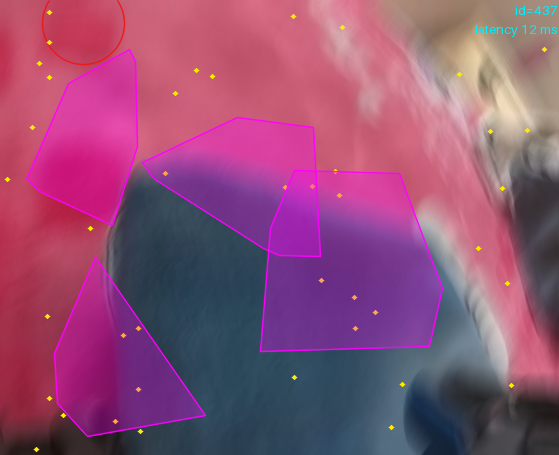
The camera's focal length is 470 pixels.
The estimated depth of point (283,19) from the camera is 0.375 meters.
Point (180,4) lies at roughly 0.283 meters from the camera.
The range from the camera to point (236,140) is 0.265 meters.
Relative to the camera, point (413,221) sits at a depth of 0.389 meters.
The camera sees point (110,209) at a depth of 0.185 meters.
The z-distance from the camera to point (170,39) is 0.262 meters.
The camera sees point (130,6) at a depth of 0.248 meters.
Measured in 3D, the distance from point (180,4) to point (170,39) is 0.041 meters.
